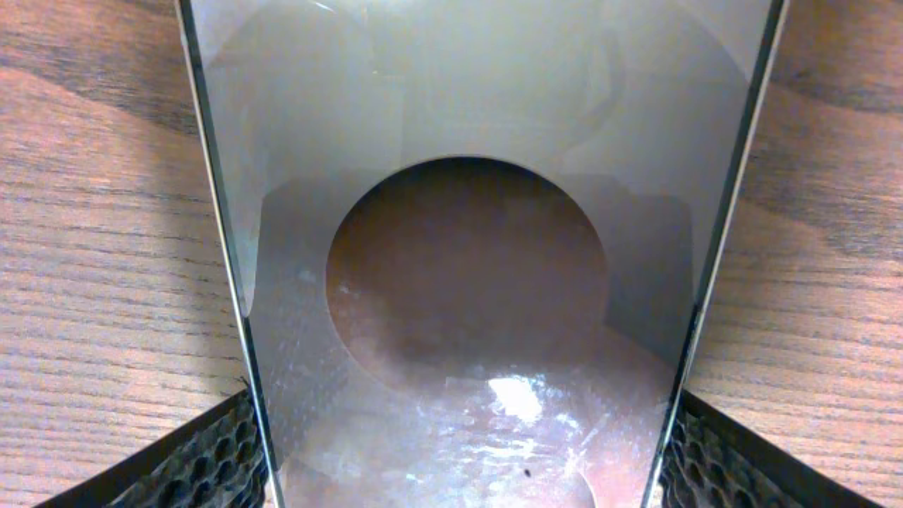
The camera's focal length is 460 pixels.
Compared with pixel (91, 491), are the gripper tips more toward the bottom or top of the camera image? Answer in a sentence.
The gripper tips are closer to the top edge than pixel (91, 491).
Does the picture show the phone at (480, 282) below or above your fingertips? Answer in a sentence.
In the picture, the phone at (480, 282) is above the fingertips.
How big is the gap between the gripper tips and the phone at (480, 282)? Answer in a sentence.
That's about 0.032 m.
